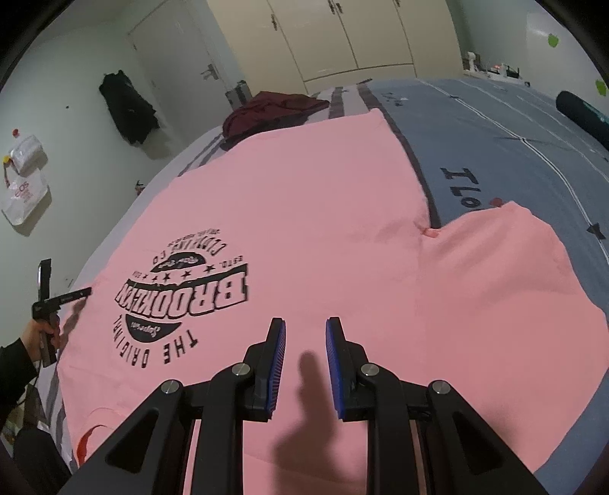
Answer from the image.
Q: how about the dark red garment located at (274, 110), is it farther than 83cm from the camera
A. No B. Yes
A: A. No
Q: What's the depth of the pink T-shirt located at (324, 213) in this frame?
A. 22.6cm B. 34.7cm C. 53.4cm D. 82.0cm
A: A. 22.6cm
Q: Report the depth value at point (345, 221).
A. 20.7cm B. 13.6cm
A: A. 20.7cm
